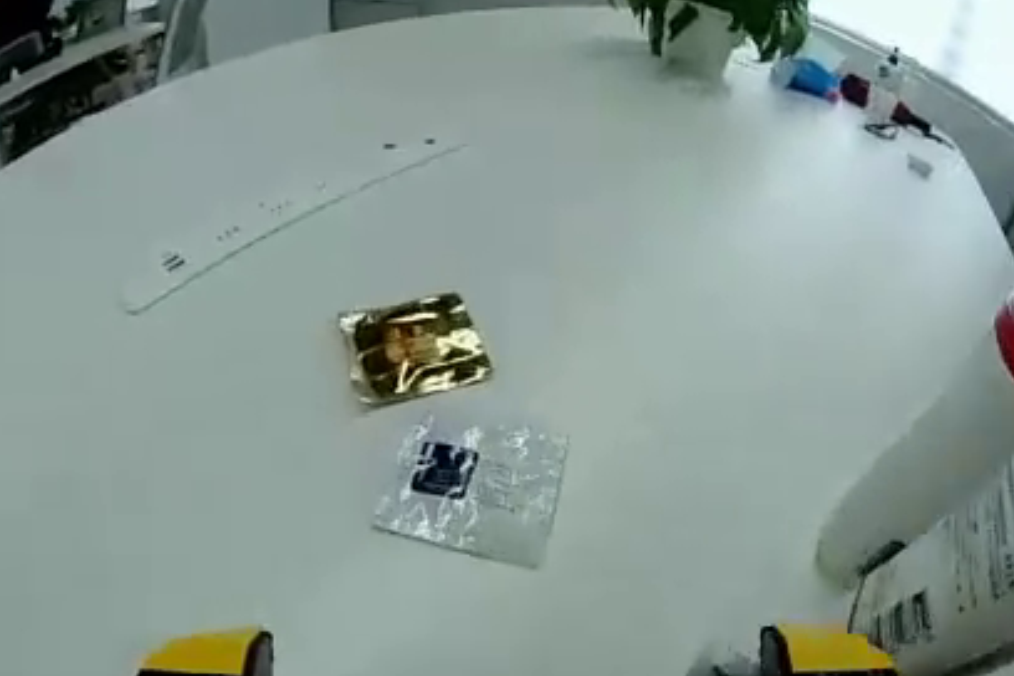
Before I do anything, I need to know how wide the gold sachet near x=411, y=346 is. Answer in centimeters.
6.3
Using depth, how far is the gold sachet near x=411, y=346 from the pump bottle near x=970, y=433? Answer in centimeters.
22.9
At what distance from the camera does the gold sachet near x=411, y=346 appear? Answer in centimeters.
24.4
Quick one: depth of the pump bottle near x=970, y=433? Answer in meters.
0.113
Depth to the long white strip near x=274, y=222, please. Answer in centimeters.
31.0
